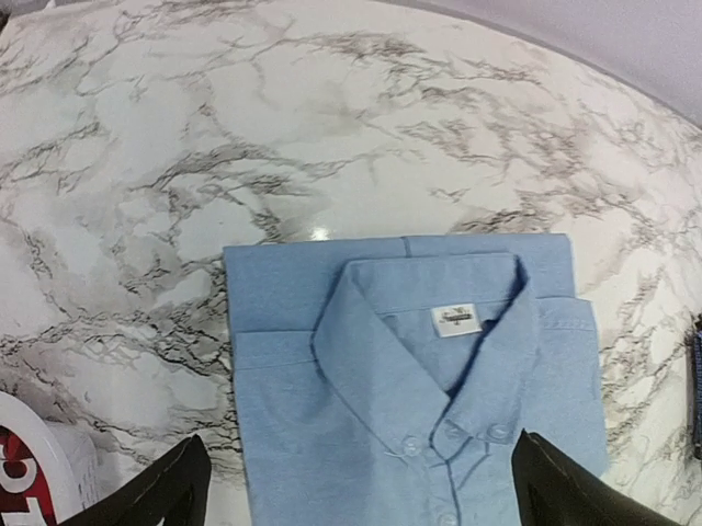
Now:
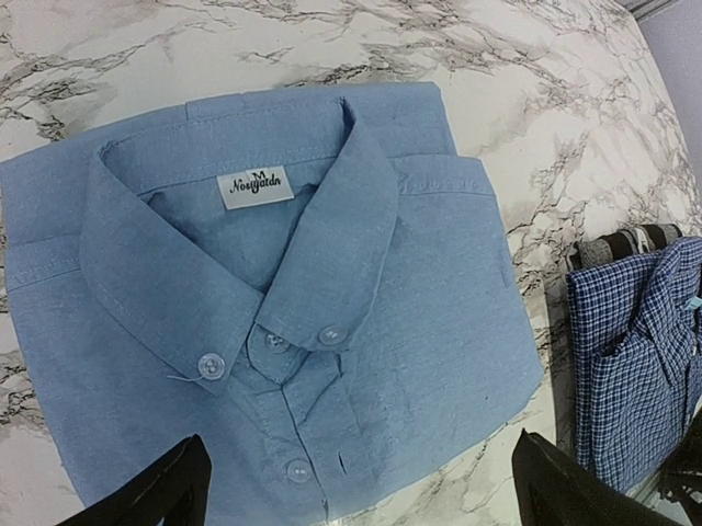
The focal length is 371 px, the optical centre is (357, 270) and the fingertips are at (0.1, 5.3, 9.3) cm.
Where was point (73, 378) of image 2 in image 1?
[281, 442]
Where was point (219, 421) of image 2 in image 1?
[403, 484]
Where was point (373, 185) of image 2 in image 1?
[530, 326]
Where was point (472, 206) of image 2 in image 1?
[582, 340]
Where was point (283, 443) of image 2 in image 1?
[442, 501]
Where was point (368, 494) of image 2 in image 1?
out of view
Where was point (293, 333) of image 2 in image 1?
[472, 428]
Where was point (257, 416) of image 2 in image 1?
[429, 482]
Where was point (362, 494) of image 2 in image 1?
out of view
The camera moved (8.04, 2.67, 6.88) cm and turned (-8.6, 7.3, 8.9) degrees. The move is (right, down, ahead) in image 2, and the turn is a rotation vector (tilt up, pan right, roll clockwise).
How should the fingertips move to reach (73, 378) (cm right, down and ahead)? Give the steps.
In image 1: (281, 442)
Lens distortion: too large to triangulate
Depth by eye ~ 13.4 cm
Right of the camera ~ -13.4 cm
Down from the camera ~ 5.1 cm
Offset = (right, down, depth) - fingertips = (-13.4, 5.1, 13.4) - (0.1, 5.3, 9.3) = (-13.5, -0.2, 4.1) cm
Between the fingers? no
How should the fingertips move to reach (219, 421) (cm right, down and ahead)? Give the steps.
In image 1: (403, 484)
Lens distortion: too large to triangulate
Depth by eye ~ 14.9 cm
Right of the camera ~ -6.2 cm
Down from the camera ~ 6.8 cm
Offset = (right, down, depth) - fingertips = (-6.2, 6.8, 14.9) - (0.1, 5.3, 9.3) = (-6.3, 1.5, 5.6) cm
Between the fingers? no
